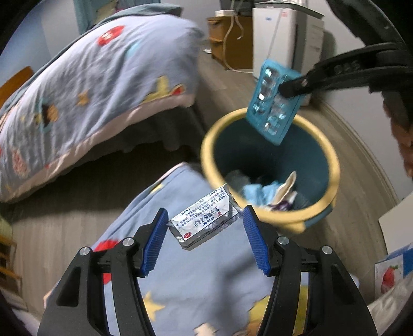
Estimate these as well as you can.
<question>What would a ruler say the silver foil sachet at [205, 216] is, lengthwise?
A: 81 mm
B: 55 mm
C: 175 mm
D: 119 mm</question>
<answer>B</answer>
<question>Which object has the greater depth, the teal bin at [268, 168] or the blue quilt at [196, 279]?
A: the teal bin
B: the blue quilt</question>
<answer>A</answer>
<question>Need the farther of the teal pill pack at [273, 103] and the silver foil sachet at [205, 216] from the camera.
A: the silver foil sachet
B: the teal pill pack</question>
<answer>B</answer>
